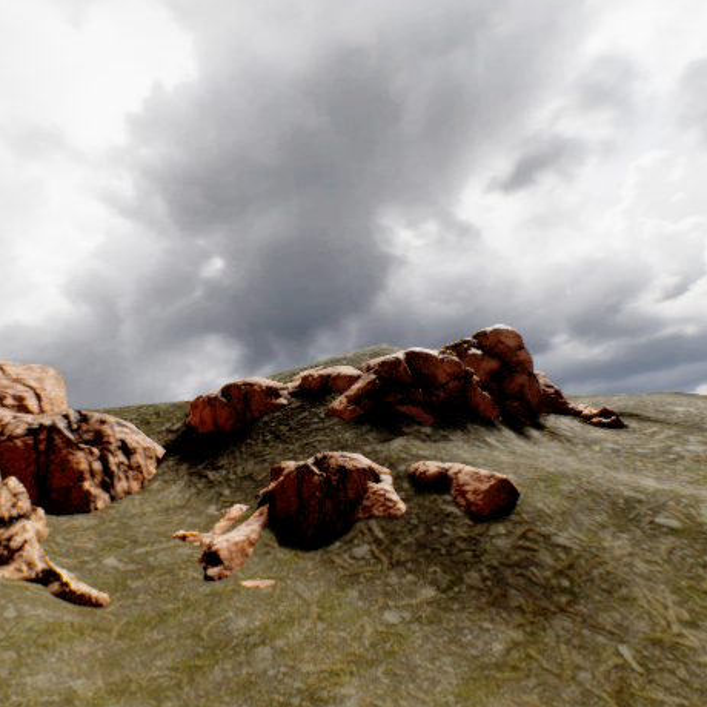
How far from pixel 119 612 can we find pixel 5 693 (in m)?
4.99

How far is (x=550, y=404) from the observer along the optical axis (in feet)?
144

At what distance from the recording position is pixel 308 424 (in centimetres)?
3300

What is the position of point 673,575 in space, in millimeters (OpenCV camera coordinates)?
(12019, 8378, 20079)

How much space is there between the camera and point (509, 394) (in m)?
41.9

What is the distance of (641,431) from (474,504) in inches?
930

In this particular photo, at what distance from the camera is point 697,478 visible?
31306 millimetres

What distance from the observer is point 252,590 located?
66.0 ft

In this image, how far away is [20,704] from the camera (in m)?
13.0

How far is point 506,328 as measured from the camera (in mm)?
43231

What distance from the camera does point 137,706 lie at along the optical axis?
45.8 ft

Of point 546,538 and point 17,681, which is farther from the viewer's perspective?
point 546,538

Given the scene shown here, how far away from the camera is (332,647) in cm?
1694

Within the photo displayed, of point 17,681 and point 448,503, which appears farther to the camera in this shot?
point 448,503

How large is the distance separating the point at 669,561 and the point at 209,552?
19.0 meters

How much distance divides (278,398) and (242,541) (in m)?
15.2

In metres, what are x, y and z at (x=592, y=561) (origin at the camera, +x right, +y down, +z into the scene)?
(9.10, 8.00, 20.17)

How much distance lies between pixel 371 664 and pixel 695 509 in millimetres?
17653

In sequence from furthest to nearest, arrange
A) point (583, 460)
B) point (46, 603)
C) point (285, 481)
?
point (583, 460) → point (285, 481) → point (46, 603)

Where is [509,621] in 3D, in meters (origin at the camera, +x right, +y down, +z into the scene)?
(5.29, 9.24, 17.97)

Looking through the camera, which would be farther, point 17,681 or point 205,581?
point 205,581

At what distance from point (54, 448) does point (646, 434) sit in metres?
40.9

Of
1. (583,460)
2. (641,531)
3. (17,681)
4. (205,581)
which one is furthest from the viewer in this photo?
(583,460)
